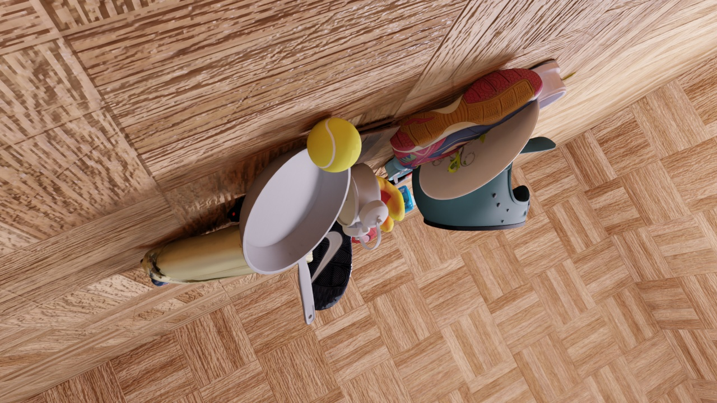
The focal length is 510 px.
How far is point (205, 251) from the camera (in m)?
0.787
